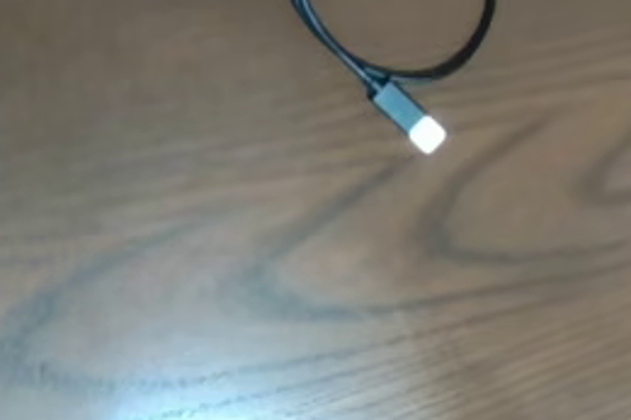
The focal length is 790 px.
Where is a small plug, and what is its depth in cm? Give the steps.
Location: (394, 100)
Opposite edges: (380, 88), (439, 146)
Apparent size = √((439 − 380)² + (146 − 88)²) = 83 px
Actual size ≈ 4.2 cm
Depth = focal length × actual size ÷ apparent size = 790 × 4.2 ÷ 83 = 40.0 cm
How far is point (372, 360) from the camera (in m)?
0.39
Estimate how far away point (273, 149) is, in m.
0.38
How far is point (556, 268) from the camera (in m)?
0.42
